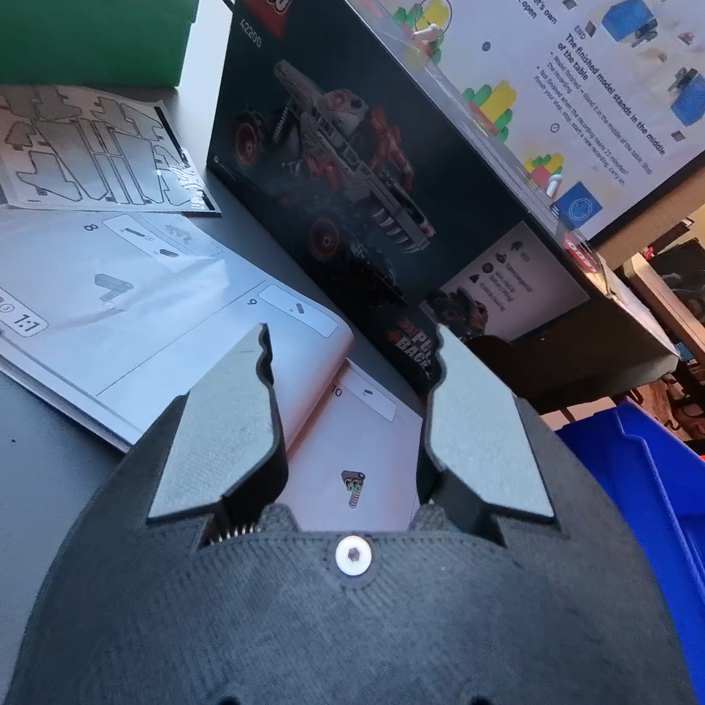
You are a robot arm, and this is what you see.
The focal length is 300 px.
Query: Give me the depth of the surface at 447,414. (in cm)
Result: Looks like 8.3 cm.
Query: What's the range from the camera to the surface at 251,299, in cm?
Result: It's roughly 18.7 cm from the lens.
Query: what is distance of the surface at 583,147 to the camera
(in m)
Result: Estimated at 0.247 m.
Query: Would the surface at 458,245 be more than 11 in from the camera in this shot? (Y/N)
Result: N.
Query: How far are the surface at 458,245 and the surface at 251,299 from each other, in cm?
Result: Around 13.0 cm.
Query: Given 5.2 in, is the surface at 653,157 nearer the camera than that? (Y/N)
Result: N.
